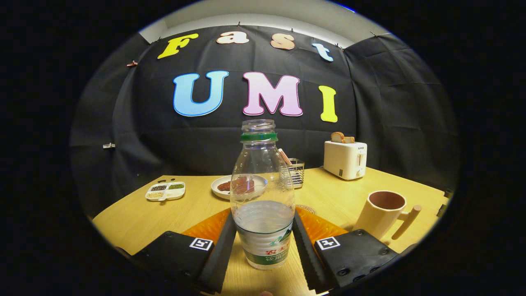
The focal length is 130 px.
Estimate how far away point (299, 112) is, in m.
0.708
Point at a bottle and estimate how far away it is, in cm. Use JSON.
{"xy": [263, 197], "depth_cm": 10.0}
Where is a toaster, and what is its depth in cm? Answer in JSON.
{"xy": [345, 159], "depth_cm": 45.7}
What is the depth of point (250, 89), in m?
0.609
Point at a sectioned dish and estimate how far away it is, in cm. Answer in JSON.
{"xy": [166, 191], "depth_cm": 34.4}
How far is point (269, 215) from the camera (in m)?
0.100
